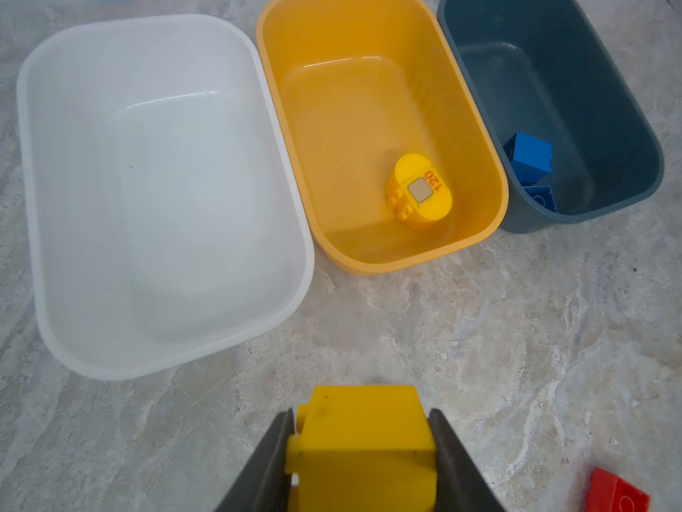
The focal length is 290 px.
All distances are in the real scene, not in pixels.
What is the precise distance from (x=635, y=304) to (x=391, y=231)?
267mm

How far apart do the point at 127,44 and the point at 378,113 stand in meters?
0.219

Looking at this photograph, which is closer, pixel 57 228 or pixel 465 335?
pixel 57 228

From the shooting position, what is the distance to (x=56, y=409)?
0.221m

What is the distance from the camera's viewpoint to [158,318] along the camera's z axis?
239 millimetres

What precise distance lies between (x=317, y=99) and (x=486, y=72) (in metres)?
0.206

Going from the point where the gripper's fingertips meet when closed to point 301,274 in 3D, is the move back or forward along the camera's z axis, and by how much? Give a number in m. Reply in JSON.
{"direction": "forward", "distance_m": 0.106}

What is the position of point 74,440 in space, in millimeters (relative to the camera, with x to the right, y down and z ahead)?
(-192, 126, 216)

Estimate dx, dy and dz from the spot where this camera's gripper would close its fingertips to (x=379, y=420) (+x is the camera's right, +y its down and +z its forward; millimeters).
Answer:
(8, -5, -4)

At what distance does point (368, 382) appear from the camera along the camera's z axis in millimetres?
240

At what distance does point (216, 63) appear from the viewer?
265 mm

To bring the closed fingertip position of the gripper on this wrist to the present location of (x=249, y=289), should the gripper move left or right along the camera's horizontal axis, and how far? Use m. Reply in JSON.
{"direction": "left", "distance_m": 0.082}

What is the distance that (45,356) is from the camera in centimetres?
22.9

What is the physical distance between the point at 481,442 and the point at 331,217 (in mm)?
226

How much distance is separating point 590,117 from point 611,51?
0.168 metres

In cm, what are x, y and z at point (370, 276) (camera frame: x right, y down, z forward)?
(2.8, 1.8, 26.4)

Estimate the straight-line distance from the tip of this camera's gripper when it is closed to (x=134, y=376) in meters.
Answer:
0.146

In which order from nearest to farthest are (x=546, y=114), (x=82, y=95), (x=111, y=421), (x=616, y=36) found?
(x=111, y=421) → (x=82, y=95) → (x=546, y=114) → (x=616, y=36)

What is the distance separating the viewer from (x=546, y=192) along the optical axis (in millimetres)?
277

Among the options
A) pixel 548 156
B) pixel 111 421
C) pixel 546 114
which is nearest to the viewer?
pixel 111 421

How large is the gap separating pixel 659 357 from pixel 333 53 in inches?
17.37

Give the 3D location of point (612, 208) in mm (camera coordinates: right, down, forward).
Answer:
(227, -37, 227)

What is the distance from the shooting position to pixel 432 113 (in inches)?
11.52

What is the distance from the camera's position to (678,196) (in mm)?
319

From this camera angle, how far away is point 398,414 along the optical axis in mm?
90

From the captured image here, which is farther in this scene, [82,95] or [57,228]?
[82,95]

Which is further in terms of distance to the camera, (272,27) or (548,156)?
(548,156)
